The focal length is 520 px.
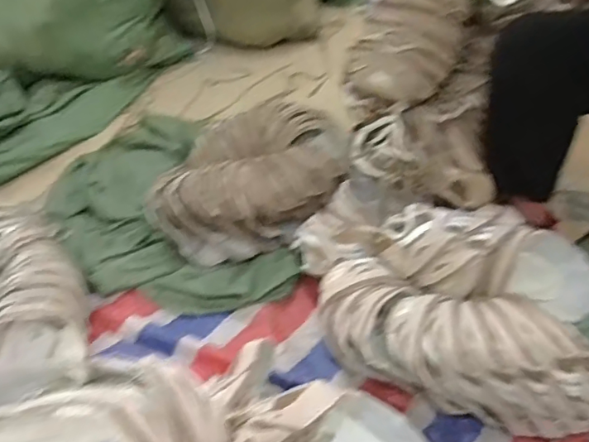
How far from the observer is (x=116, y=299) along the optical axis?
1.042 m

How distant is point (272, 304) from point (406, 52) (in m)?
0.512

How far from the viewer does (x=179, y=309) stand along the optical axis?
3.393 feet

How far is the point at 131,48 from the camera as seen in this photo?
5.180ft

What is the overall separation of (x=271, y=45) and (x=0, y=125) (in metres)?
0.897

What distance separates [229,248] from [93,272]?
29.3 centimetres

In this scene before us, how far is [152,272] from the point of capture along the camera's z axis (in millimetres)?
1079

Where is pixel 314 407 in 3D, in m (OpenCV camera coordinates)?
(0.023, 0.219, 0.613)

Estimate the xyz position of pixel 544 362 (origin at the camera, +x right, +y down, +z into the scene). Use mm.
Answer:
(356, 203, 765)

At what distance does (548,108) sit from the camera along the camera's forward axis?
0.913 m

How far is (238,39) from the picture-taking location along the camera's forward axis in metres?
1.768

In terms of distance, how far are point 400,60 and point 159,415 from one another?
684 mm

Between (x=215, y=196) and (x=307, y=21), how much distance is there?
90.7cm

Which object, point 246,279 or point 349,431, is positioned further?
point 246,279

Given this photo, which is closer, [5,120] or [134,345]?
[134,345]

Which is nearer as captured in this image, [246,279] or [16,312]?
[16,312]

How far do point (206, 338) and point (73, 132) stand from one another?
1.013m

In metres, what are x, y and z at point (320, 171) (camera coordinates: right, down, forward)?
(0.051, -0.099, 1.049)

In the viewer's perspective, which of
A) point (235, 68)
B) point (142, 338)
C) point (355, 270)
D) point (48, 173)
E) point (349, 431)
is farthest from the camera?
point (235, 68)

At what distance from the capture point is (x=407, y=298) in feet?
2.874

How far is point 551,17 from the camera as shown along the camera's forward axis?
85.4 cm

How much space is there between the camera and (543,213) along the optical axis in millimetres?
1042

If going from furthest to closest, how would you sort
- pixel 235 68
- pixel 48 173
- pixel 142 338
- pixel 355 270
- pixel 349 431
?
pixel 235 68 → pixel 48 173 → pixel 142 338 → pixel 355 270 → pixel 349 431
